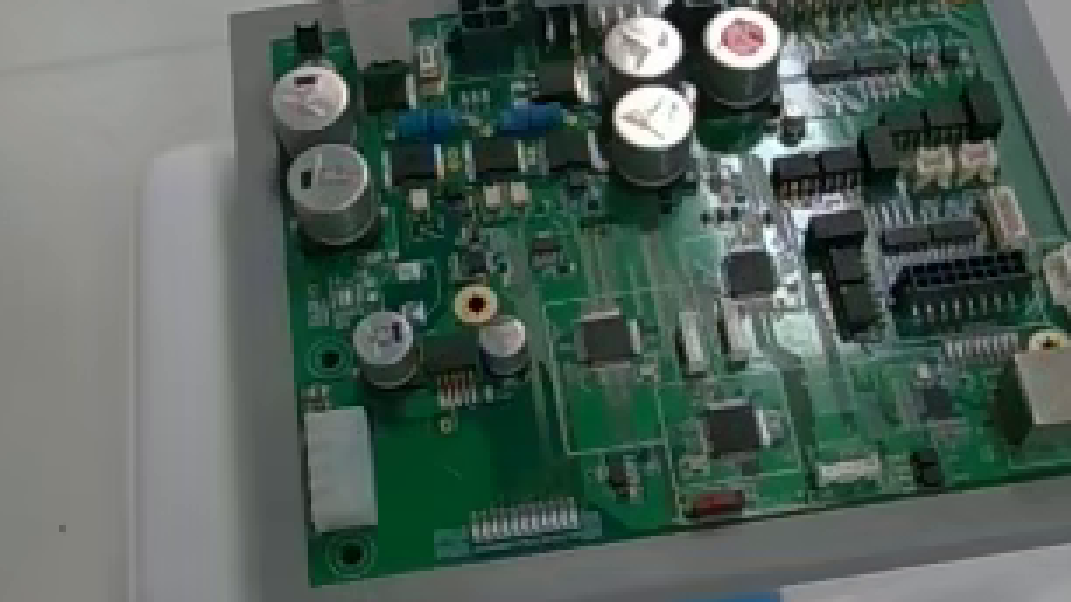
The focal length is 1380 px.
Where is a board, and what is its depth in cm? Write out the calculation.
Location: (712, 348)
Edges: (287, 297), (1059, 207)
Size in pixels = √((1059 - 287)² + (297 - 207)²) = 777 px
Physical size ≈ 17.3 cm
Distance from the camera = focal length · physical size / size in pixels = 1380 · 17.3 / 777 = 30.7 cm
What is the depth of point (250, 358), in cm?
30.1
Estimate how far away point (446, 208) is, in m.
0.32
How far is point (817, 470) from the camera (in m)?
0.28
